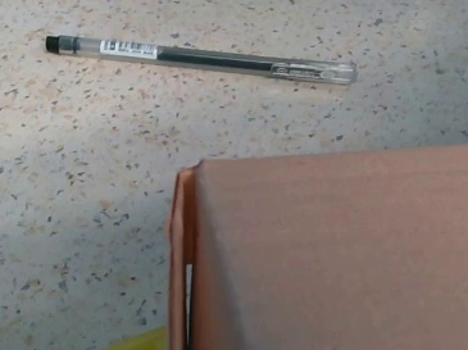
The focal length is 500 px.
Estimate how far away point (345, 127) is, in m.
0.21
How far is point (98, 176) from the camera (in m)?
0.19
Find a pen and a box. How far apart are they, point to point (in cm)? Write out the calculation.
Pen: at (319, 72), depth ≈ 22.9 cm
Box: at (425, 277), depth ≈ 5.1 cm
Offset across the image ≈ 6.8 cm
Depth offset = 22.9 - 5.1 = 17.8 cm
Total distance = √(offset across the image² + depth offset²) = √(6.8² + 17.8²) = 19.1 cm
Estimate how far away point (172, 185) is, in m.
0.19
